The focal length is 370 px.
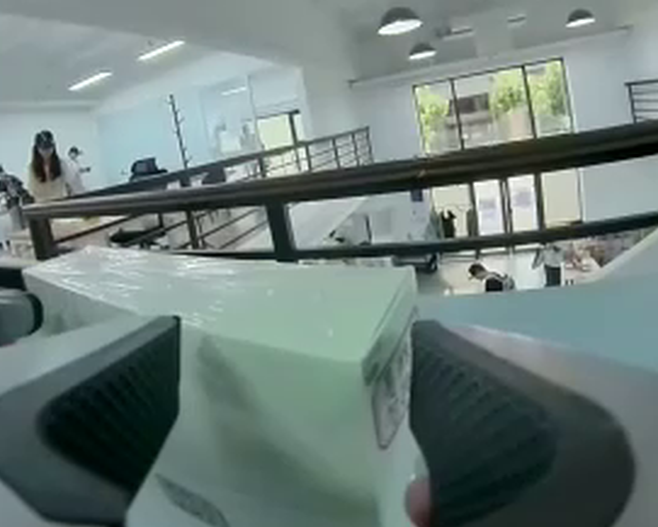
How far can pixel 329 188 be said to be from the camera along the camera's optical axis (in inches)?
39.45

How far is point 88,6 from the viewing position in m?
1.648

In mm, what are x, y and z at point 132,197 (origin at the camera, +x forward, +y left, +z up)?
(1295, 767, 222)

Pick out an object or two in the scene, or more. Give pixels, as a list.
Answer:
- small label (384, 389)

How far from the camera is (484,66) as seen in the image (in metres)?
6.132

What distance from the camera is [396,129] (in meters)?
7.032

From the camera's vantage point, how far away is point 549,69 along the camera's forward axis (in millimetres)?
6079

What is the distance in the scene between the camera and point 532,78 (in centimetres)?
620.3

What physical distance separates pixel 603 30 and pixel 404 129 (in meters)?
4.515

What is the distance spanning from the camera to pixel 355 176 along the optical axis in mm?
966

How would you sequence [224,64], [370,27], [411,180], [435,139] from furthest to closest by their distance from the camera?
[435,139], [370,27], [224,64], [411,180]

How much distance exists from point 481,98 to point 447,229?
3292 mm

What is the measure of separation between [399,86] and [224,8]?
4.512 meters

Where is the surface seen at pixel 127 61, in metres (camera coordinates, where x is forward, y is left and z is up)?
(4.876, 3.414, 3.201)

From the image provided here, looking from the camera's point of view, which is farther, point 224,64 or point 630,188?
point 630,188

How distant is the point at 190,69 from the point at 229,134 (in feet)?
4.359

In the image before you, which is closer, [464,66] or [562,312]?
[562,312]

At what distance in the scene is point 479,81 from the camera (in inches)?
247.33
